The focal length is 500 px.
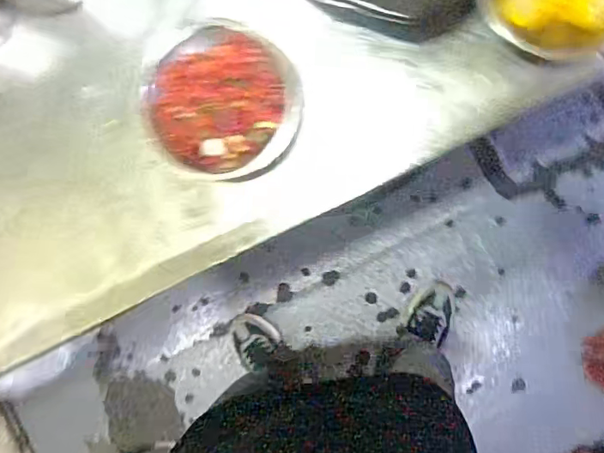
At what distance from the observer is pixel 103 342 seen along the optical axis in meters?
1.462

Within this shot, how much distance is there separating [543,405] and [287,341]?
0.691m

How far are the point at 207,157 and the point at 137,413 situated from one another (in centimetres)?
113.5

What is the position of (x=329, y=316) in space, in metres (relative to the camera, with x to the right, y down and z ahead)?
(0.086, 0.233, 1.355)

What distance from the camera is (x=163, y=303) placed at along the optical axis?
4.691 feet

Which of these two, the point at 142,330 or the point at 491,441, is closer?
the point at 491,441

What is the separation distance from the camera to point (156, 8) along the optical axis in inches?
23.87

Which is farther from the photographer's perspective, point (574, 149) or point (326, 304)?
point (326, 304)

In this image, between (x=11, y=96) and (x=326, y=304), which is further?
(x=326, y=304)

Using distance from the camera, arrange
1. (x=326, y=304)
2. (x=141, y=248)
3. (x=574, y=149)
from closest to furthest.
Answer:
(x=141, y=248) → (x=574, y=149) → (x=326, y=304)

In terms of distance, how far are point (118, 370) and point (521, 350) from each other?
106.7 cm

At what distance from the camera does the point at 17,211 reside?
0.672 m

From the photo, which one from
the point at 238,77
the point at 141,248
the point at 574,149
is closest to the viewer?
the point at 238,77

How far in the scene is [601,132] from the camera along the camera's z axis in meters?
1.144

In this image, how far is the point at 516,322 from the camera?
1.253m

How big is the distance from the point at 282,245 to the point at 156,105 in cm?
83.2

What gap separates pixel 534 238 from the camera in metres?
1.228

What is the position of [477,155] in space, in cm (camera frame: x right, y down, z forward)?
(45.2, -18.1, 120.3)

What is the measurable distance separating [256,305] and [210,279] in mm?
137

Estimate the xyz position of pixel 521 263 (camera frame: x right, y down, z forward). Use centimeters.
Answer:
(58.2, 10.0, 124.4)

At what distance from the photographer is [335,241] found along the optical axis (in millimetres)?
1330

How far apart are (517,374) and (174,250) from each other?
1.040 meters

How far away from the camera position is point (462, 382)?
1.295m
